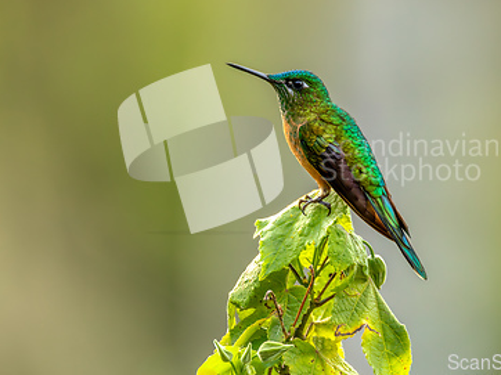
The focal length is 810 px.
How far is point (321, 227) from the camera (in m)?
0.269
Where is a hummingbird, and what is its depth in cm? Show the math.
Position in the image: (335, 155)
Edges: (235, 64), (426, 277)
Size in the image = √((426 - 235)² + (277 - 64)²) = 286 px
True size ≈ 11.5 cm
Depth = focal length · true size / size in the image = 810 · 11.5 / 286 = 32.6 cm
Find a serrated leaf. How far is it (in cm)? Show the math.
Position in the image: (296, 231)
Edges: (259, 253), (343, 202)
Size in the image = √((343 - 259)² + (253 - 202)²) = 98 px
True size ≈ 3.3 cm
Depth = focal length · true size / size in the image = 810 · 3.3 / 98 = 27.3 cm
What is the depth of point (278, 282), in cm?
27.3
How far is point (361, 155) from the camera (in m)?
0.326
